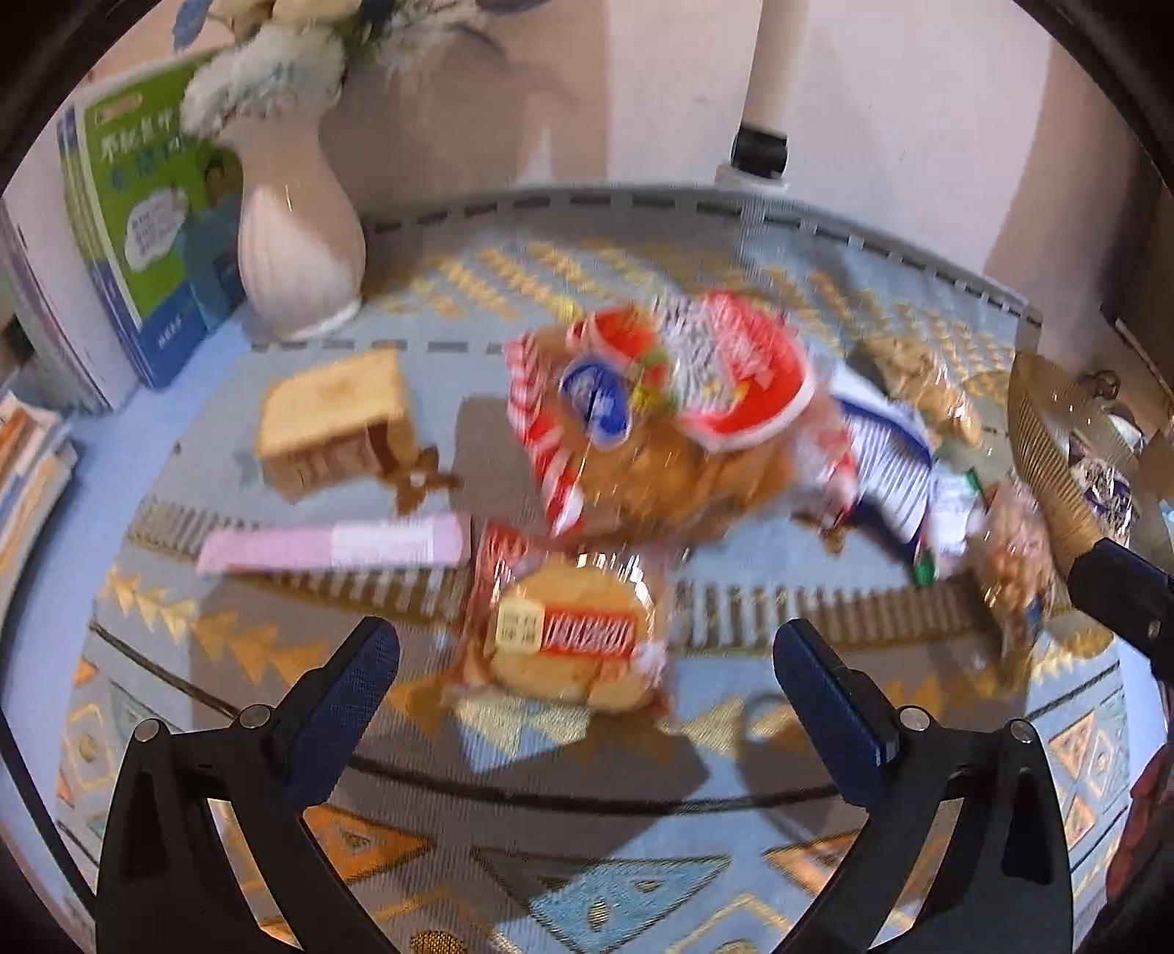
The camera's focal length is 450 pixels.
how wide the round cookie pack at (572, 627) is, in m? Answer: 0.064 m.
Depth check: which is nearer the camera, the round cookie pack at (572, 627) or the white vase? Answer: The round cookie pack.
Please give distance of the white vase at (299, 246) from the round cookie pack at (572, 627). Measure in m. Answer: 0.265 m.
